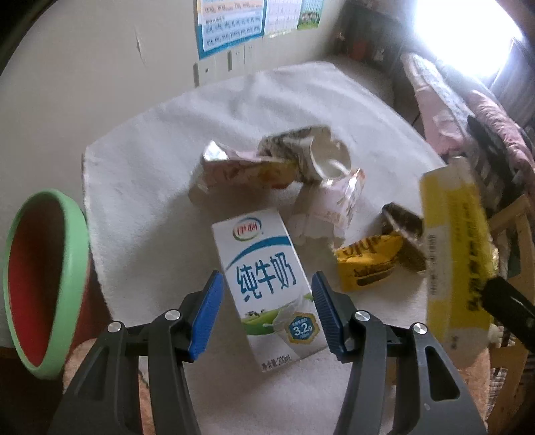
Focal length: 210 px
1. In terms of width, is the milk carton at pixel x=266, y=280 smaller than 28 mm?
no
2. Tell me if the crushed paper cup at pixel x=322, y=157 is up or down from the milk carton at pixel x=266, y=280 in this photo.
up
